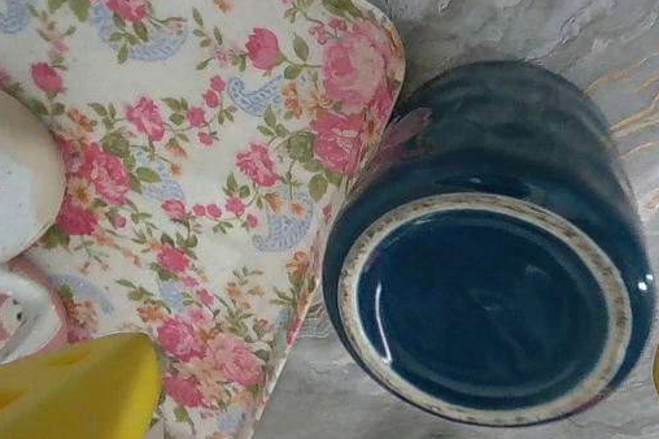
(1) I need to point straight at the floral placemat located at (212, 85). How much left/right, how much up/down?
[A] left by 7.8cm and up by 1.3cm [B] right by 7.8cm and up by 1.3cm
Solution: A
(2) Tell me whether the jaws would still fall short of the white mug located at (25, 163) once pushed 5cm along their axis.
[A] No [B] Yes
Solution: B
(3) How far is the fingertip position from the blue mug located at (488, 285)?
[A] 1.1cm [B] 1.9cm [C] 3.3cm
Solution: C
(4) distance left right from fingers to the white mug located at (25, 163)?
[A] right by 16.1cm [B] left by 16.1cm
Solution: B
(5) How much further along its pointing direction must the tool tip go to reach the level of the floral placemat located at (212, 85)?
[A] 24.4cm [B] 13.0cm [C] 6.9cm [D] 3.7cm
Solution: B
